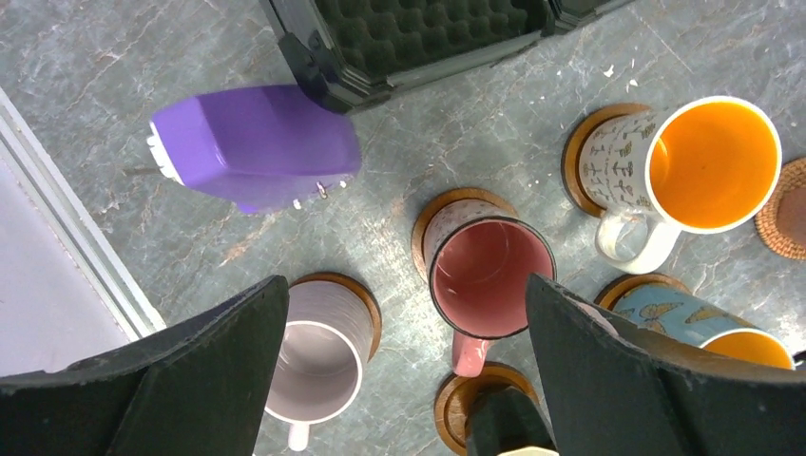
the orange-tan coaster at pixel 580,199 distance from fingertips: 28.9 centimeters
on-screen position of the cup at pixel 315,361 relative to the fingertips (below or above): below
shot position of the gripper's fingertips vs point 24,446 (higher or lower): higher
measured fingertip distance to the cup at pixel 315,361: 29.6 centimeters
